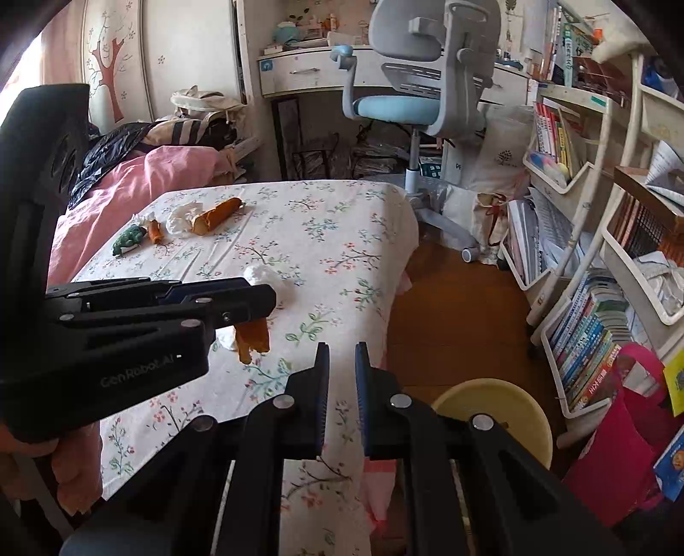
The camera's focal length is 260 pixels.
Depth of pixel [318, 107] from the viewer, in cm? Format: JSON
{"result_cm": 138.6}
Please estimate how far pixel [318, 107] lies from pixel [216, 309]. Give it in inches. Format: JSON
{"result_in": 68.0}
